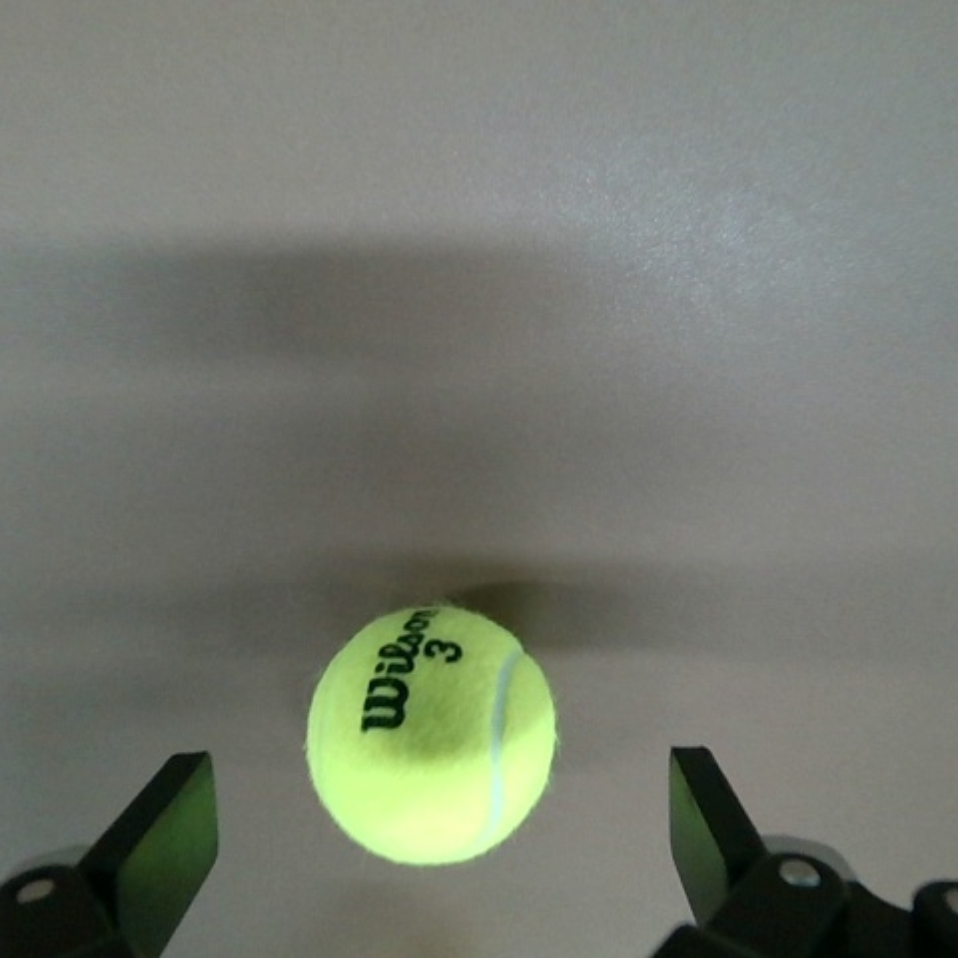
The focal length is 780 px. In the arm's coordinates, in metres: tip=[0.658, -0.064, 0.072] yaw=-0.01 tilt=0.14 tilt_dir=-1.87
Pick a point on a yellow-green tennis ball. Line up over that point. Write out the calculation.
Yellow-green tennis ball: at (432, 735)
Where the gripper would land: (452, 696)
Error right in the picture ~ -0.004 m
Error up in the picture ~ -0.008 m
Picture right, in the arm's axes = (cos(yaw), sin(yaw)) = (cos(-0.01), sin(-0.01)) = (1.000, -0.010)
Picture up, in the arm's axes = (-sin(yaw), cos(yaw)) = (0.010, 1.000)
Move = error right * picture right + error up * picture up = -0.004 * (1.000, -0.010) + (-0.008) * (0.010, 1.000) = (-0.004, -0.008) m
Goal = tip + move = (0.658, -0.064) + (-0.004, -0.008) = (0.654, -0.072) m
Length of the move = sqrt((-0.004)**2 + (-0.008)**2) = 0.009 m
Already lined up (within 0.02 m)? 0.009 < 0.02, so yes
